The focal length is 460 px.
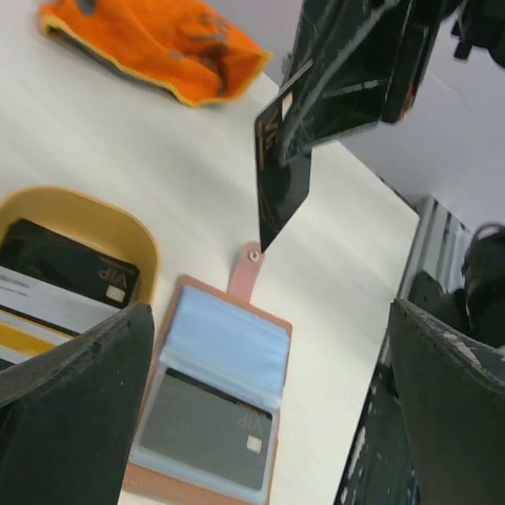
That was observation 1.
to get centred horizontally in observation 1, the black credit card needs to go right.
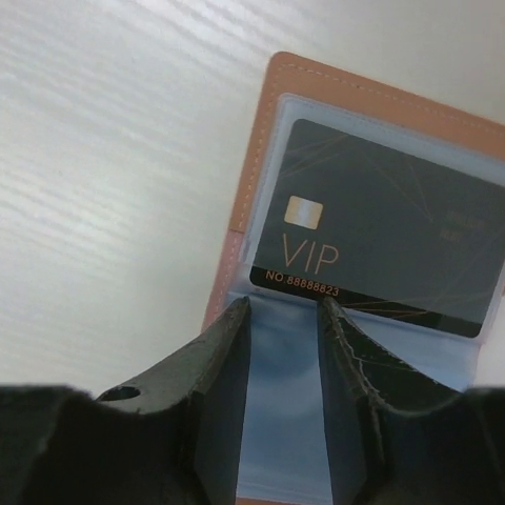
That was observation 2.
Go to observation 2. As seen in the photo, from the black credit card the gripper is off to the left.
